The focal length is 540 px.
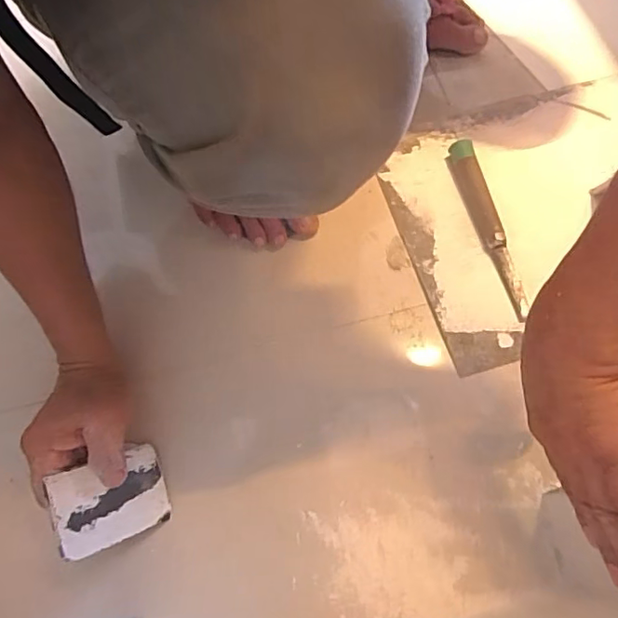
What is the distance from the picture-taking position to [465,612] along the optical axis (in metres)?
0.436

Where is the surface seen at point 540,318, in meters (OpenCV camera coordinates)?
(0.139, 0.006, 0.327)

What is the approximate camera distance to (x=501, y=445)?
48.8 cm

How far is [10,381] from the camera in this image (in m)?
0.535

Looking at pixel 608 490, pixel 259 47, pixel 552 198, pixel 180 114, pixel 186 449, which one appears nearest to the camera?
pixel 259 47

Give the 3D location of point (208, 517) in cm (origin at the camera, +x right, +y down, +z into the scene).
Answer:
(-8.9, 18.4, 47.9)

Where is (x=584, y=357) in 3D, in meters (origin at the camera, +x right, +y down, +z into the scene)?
(0.156, 0.028, 0.307)

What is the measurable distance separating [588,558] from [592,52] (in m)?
0.585

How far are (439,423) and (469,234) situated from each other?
202 mm

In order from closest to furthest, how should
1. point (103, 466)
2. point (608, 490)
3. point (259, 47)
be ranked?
1. point (259, 47)
2. point (608, 490)
3. point (103, 466)

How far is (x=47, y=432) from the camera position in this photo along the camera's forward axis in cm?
42.2

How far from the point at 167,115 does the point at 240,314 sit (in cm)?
30.6

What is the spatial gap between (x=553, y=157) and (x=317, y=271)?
297 millimetres

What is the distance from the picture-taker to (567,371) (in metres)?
0.318

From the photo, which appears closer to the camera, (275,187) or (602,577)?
(275,187)

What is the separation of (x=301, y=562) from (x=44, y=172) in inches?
14.83

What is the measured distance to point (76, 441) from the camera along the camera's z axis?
426 mm

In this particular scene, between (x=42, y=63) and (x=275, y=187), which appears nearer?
(x=275, y=187)

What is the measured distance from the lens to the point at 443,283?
54.3 centimetres

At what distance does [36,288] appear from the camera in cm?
44.1

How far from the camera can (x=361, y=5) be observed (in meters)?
0.202

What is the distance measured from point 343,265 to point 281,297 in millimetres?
74
